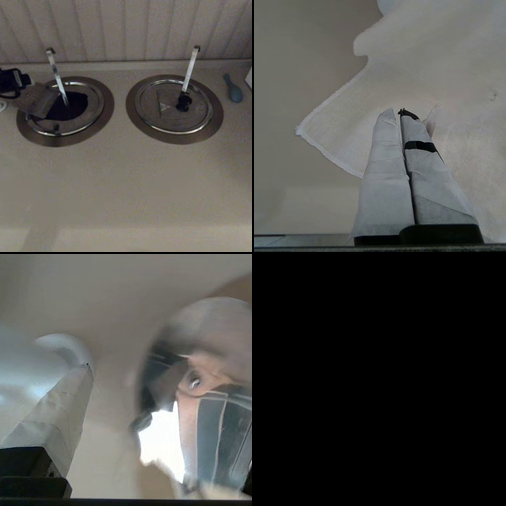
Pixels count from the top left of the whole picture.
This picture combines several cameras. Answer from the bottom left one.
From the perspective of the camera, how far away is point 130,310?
8.37 inches

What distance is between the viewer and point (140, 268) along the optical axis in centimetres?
21.3

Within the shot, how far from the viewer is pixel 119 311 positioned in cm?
21.5

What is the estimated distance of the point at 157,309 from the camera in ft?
0.682

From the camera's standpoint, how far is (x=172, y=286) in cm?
20.6

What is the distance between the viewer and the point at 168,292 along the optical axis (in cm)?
20.7

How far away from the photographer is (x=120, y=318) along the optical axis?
0.215 m

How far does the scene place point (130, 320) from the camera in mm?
213

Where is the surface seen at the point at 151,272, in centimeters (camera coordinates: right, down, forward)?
(2.4, -10.0, 21.1)

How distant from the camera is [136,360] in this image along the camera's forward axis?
219mm
